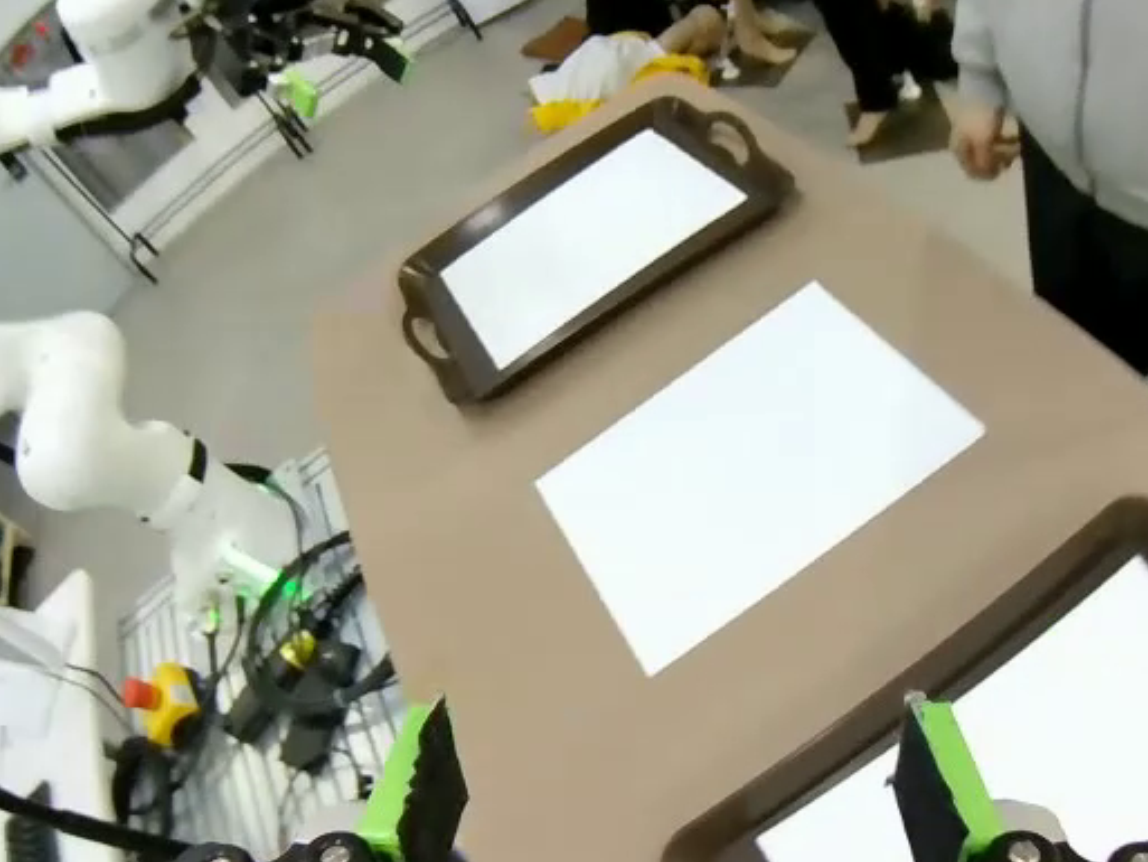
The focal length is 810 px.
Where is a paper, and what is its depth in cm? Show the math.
Location: (802, 428)
Endpoints: (591, 581), (901, 357)
Span in the image = sqrt((901 - 591)^2 + (581 - 357)^2) = 382 px
Actual span ≈ 29.5 cm
Distance from the camera = focal length * actual span / span in the image = 810 * 29.5 / 382 = 62.6 cm
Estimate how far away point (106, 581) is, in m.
2.341
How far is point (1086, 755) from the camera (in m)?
0.408
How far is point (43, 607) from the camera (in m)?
1.026
